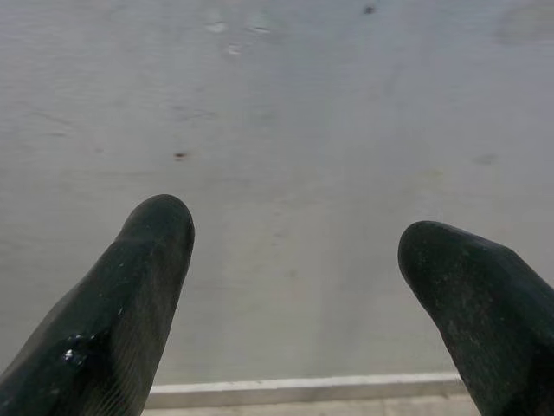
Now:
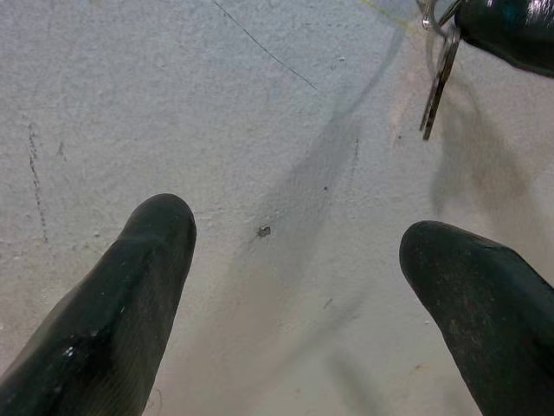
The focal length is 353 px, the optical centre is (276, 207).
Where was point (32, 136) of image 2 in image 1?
out of view
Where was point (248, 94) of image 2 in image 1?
out of view
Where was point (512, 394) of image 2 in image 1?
on the gripper
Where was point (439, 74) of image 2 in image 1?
out of view
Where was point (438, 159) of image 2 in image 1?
out of view
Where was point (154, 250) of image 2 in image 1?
on the gripper
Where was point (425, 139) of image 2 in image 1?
out of view
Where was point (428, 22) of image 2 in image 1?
out of view
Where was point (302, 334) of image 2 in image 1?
[361, 95]
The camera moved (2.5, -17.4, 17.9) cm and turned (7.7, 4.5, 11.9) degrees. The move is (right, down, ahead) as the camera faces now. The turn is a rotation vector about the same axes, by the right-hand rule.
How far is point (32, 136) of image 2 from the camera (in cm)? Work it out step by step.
Match in image 1: out of view, so can't triangulate
Depth by eye ≈ 13.7 cm
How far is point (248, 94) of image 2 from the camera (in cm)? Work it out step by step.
Match in image 1: out of view, so can't triangulate
Depth by eye ≈ 15.4 cm
